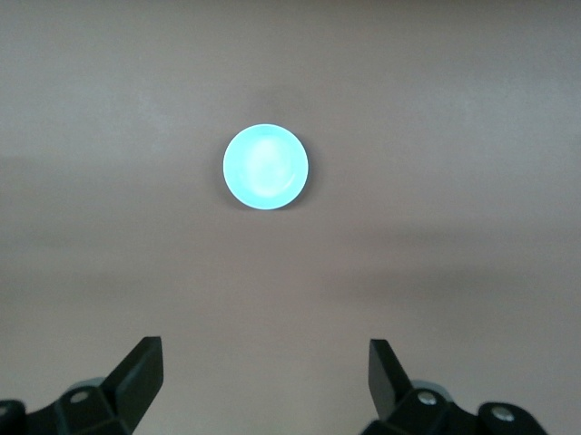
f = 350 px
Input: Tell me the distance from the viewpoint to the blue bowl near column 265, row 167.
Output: approx. 53.1 cm
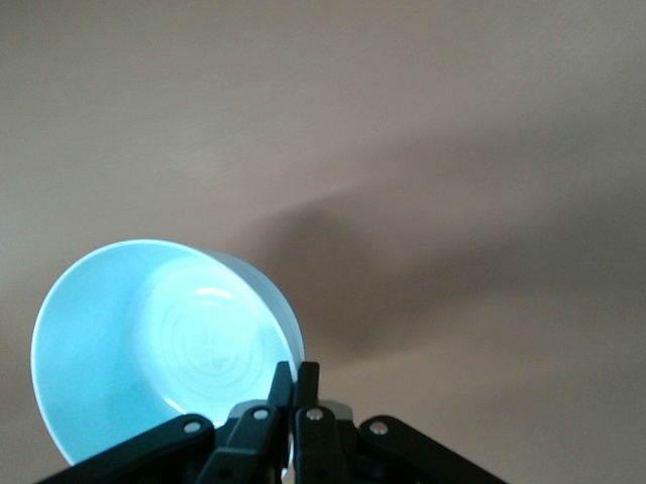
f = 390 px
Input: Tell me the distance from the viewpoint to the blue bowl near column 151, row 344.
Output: approx. 20.2 cm
